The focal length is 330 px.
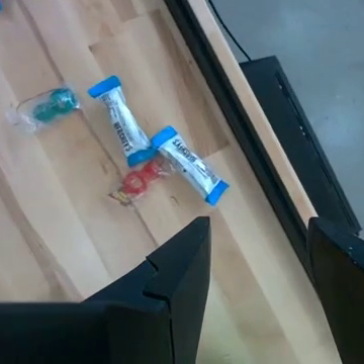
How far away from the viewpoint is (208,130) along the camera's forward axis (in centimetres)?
36.3

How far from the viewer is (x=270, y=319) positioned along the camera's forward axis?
349 mm

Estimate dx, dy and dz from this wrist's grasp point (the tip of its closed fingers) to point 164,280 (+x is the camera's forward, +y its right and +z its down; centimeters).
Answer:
(-3.8, -3.2, 0.2)

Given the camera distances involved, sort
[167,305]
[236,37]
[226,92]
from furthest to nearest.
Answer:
[236,37]
[226,92]
[167,305]

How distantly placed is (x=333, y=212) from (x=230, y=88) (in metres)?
0.48

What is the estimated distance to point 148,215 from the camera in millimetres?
358

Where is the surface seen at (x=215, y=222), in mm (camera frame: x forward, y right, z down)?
(357, 37, 44)

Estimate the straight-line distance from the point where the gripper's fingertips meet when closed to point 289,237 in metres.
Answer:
0.27

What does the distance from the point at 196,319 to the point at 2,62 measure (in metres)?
0.37

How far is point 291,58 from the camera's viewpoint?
121.6 centimetres

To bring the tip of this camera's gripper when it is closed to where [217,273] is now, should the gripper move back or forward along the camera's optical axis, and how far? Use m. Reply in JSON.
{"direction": "forward", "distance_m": 0.247}

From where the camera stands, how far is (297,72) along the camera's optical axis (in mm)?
1211

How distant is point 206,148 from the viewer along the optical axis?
362mm

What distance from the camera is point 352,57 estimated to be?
1226 millimetres

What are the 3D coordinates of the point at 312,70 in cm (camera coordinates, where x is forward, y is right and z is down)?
(121.5, 50.7, -43.6)

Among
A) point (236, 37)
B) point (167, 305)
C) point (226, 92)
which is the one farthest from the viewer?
point (236, 37)

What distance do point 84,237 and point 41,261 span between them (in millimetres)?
46

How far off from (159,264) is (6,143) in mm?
340

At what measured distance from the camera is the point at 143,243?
0.36m

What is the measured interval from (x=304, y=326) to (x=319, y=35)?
1.22 m

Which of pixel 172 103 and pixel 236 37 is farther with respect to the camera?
pixel 236 37

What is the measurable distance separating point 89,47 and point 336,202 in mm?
584

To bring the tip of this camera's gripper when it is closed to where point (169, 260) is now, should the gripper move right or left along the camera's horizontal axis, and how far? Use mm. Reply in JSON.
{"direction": "left", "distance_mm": 31}

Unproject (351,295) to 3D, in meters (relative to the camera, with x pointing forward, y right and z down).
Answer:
(0.071, 0.039, 0.026)

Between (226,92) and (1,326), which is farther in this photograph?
(226,92)

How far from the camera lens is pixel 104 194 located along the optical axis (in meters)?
0.36

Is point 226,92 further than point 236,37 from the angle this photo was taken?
No
